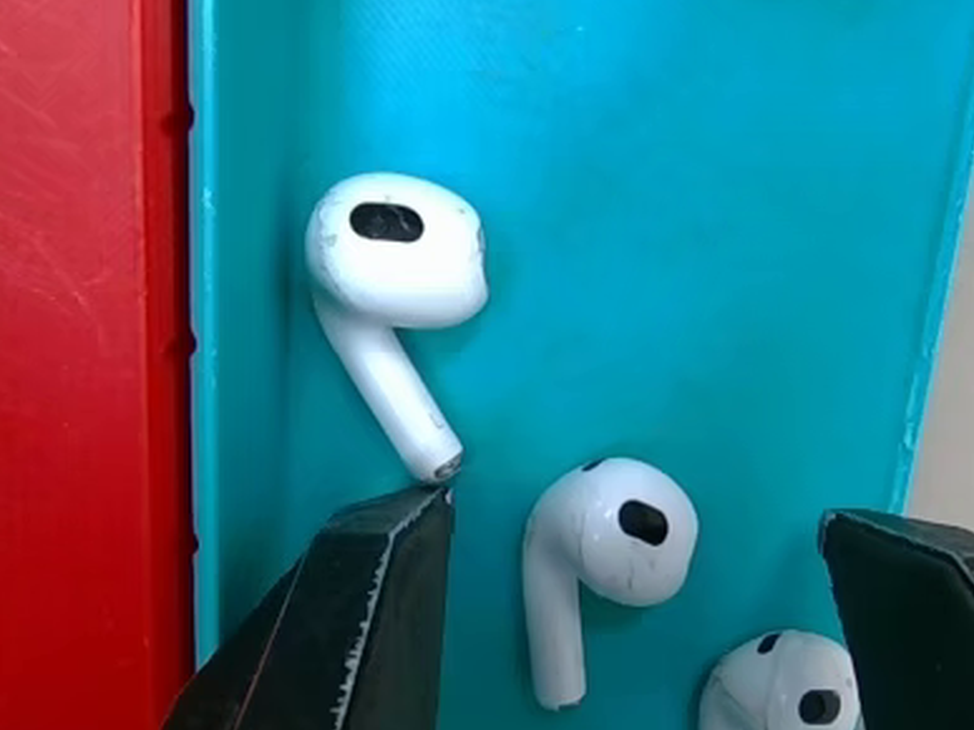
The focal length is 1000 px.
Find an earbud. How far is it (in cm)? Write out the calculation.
Pixel: (393, 245)
Edges: (387, 175), (416, 475)
Size in the image = √((416 − 387)² + (475 − 175)²) = 301 px
Real size ≈ 2.9 cm
Depth = focal length × real size / size in the image = 1000 × 2.9 / 301 = 9.6 cm
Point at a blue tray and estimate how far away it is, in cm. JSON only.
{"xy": [695, 89], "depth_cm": 9.9}
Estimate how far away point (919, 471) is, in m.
0.113
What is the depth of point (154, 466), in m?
0.096
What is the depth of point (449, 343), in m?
0.101
